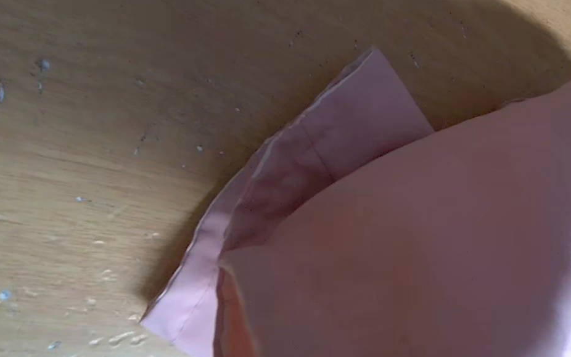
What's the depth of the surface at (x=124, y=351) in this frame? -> About 0.20 meters from the camera.
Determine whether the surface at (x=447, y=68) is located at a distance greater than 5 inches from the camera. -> Yes
